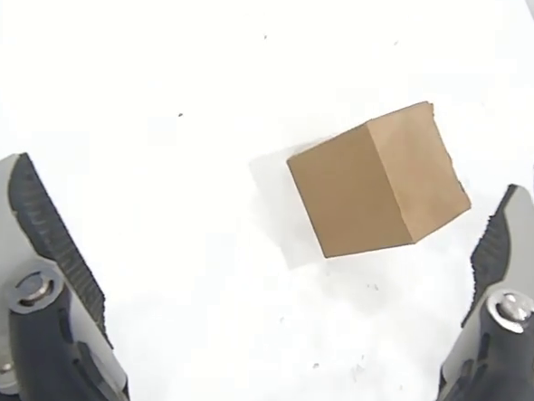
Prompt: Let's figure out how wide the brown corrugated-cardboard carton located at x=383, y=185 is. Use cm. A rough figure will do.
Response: 11 cm

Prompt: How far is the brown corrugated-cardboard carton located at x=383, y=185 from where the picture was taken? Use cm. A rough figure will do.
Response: 27 cm

